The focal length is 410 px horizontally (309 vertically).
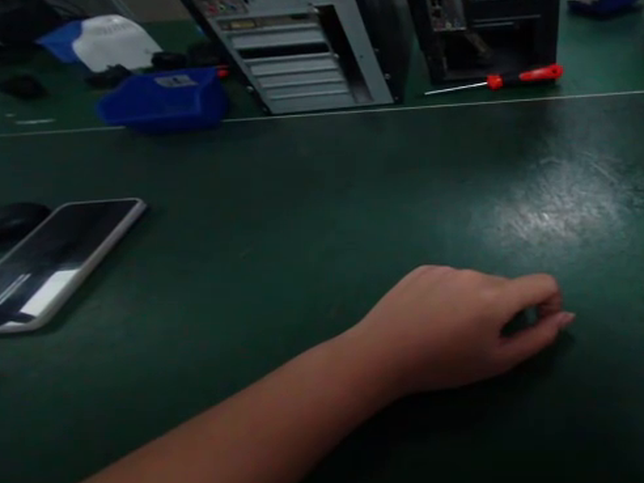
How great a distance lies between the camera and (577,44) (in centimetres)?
56.8

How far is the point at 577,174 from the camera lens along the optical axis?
1.096ft

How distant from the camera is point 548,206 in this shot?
1.038 feet

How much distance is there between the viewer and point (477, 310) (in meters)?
0.208

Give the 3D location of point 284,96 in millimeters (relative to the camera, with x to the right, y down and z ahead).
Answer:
(-47, -251, 580)

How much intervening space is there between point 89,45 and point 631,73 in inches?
35.79

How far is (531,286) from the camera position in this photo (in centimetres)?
21.3

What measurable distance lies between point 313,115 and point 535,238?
0.418 metres

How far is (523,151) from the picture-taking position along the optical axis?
1.278ft

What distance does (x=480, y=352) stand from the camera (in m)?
0.211

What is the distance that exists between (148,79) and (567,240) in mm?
645

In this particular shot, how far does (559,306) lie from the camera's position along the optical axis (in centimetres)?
23.0

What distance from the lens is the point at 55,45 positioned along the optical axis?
978mm

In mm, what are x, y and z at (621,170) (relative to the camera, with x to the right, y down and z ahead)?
(274, -87, 318)

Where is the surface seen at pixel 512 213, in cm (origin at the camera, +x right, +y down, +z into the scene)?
(15.5, -2.9, 32.5)

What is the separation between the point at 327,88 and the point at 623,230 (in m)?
0.440

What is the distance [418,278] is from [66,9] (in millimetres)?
1315
